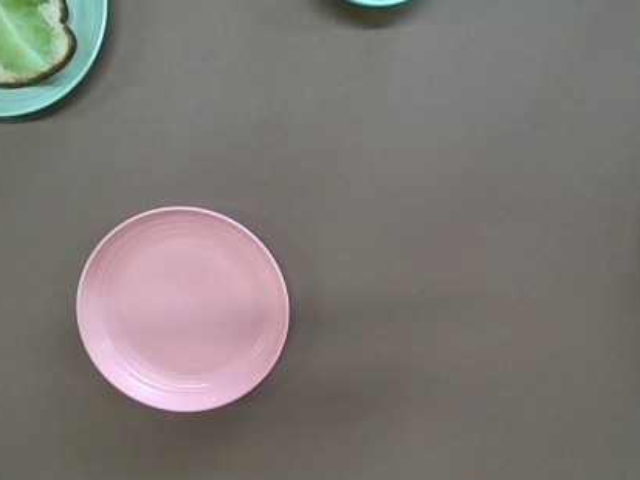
Point to the pink plate. Don't guess: give 'NOT_FOUND' if it isn't shown.
Answer:
(180, 310)
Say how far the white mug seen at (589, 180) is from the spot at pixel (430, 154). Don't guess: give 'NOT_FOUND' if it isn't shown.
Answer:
NOT_FOUND
Camera-to-spot at pixel (409, 279) range?
Answer:
The spot at pixel (409, 279) sits about 59.3 cm away.
